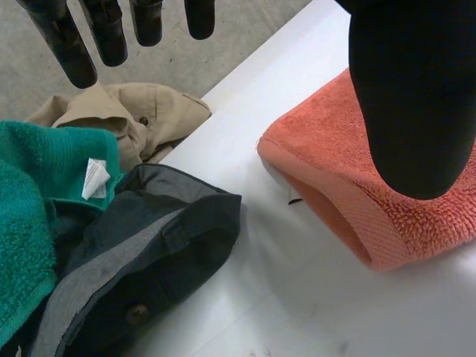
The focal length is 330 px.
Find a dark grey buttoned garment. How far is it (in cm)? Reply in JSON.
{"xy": [144, 241], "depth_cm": 18.5}
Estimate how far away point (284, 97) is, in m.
0.39
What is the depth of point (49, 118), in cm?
49.5
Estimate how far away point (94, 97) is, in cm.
49.2
